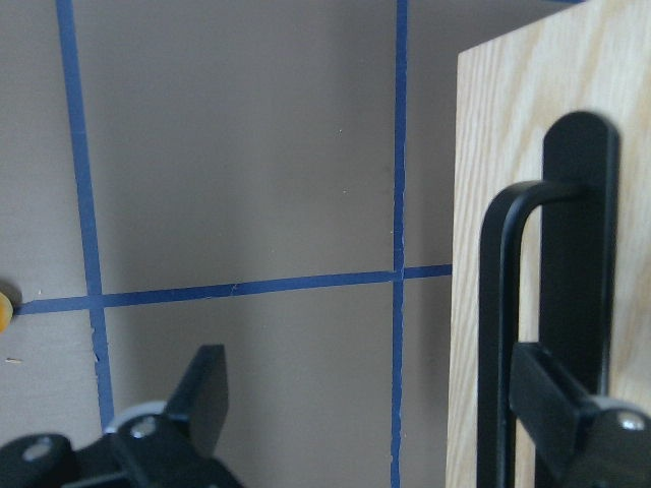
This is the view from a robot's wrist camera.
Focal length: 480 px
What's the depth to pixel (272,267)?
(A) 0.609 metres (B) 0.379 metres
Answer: (B)
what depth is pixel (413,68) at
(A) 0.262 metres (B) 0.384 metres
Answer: (B)
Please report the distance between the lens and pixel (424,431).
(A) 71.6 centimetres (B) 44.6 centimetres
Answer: (B)
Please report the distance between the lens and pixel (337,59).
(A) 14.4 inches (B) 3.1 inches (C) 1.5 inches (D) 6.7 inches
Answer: (A)
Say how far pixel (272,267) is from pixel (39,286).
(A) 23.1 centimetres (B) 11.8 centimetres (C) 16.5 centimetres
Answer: (C)
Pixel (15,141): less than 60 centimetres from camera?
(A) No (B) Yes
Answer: (B)
